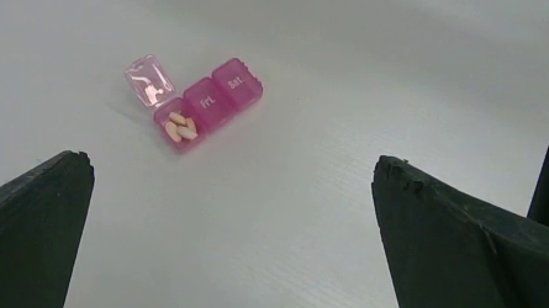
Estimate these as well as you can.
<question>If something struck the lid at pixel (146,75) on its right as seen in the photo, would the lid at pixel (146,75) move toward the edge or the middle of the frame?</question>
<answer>the edge</answer>
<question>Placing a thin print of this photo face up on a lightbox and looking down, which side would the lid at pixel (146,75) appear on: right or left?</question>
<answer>left</answer>
